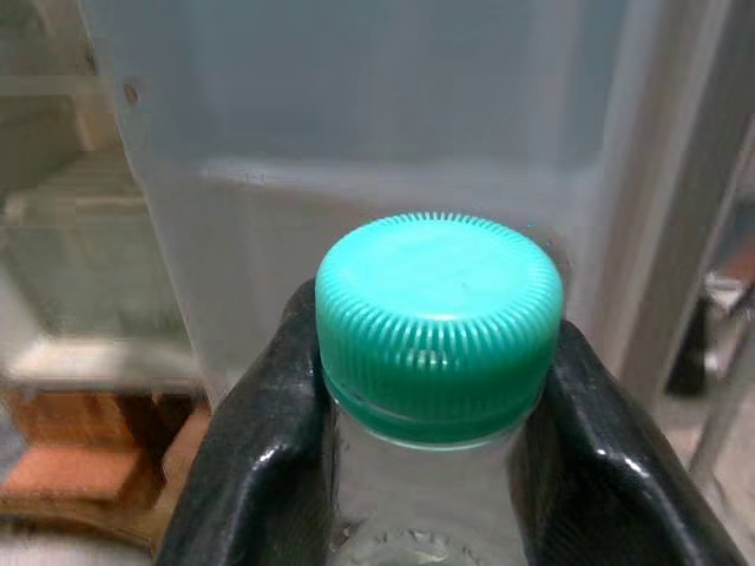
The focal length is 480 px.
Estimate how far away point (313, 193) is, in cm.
31.6
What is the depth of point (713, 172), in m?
0.22
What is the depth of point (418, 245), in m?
0.07
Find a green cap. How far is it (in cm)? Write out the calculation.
Position in the image: (439, 305)
Edges: (317, 328), (558, 328)
Size in the image = 558 - 317 = 241 px
Real size ≈ 3.2 cm
Distance = focal length * real size / size in the image = 480 * 3.2 / 241 = 6.4 cm
